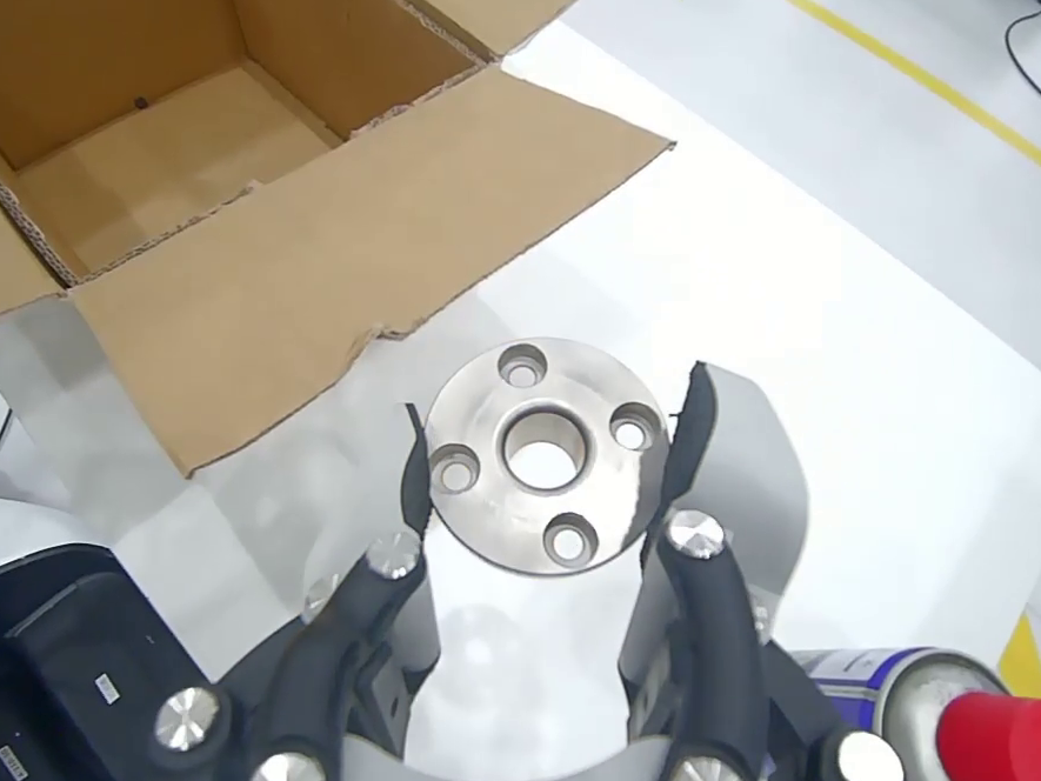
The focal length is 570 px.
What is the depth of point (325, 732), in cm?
6.8
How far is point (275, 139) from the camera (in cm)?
46.0
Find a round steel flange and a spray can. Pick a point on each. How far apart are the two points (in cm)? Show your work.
Round steel flange: pixel (547, 444), depth ~ 13.2 cm
Spray can: pixel (987, 754), depth ~ 15.8 cm
Offset in the image plane ~ 16.6 cm
Depth offset = 15.8 - 13.2 = 2.6 cm
Total distance = sqrt(offset in the image plane**2 + depth offset**2) = sqrt(16.6**2 + 2.6**2) = 16.8 cm
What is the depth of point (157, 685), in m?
0.622
